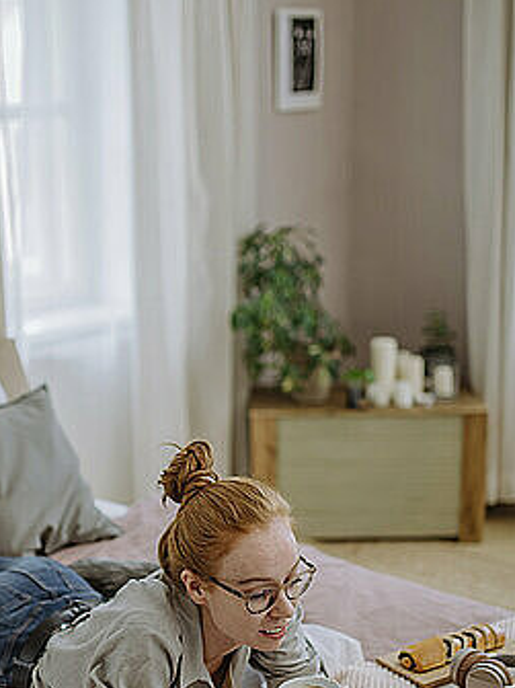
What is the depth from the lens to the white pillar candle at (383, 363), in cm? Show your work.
Opposite edges: (383, 335), (383, 384)
Actual size across the line of sight: about 15.3 cm
Size in the image = 384 - 335 = 49 px
Focal length: about 1170 px
Distance = focal length * actual size / size in the image = 1170 * 15.3 / 49 = 365.3 cm
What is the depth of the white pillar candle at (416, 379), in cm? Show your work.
Opposite edges: (417, 354), (418, 399)
Actual size across the line of sight: about 14.3 cm
Size in the image = sqrt((418 - 417)^2 + (399 - 354)^2) = 45 px
Distance = focal length * actual size / size in the image = 1170 * 14.3 / 45 = 371.8 cm
